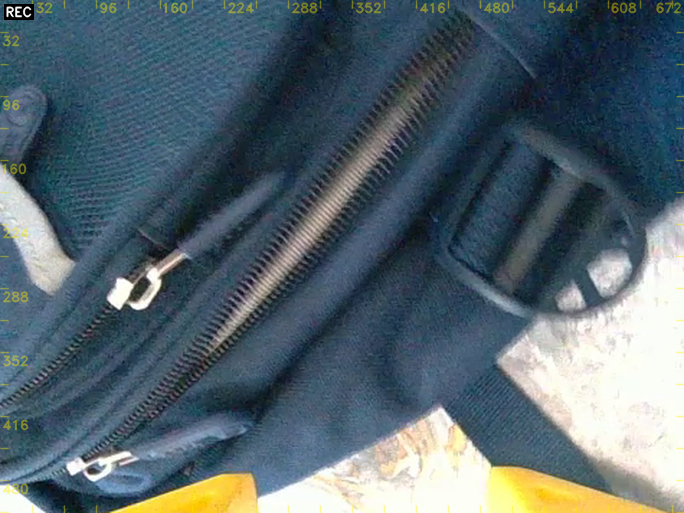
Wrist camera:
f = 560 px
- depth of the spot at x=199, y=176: 0.131 m
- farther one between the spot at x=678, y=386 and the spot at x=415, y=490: the spot at x=415, y=490
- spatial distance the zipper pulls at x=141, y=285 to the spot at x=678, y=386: 0.131 m
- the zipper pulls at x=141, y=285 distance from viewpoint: 0.136 m
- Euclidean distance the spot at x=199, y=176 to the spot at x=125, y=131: 0.026 m
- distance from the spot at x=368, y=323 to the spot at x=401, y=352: 0.010 m
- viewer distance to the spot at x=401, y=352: 0.134 m
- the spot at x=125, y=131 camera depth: 0.141 m
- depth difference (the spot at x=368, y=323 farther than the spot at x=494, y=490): 0.049 m
